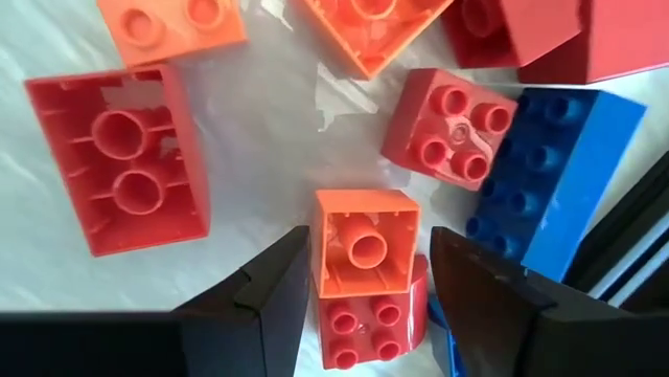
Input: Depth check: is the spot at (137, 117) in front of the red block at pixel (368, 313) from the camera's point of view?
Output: Yes.
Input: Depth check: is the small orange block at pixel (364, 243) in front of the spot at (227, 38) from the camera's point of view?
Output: No.
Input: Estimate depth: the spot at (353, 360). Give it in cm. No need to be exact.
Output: Roughly 12 cm from the viewpoint.
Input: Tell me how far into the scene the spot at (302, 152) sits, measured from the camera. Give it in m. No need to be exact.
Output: About 0.12 m.
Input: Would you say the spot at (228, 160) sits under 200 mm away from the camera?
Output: Yes.
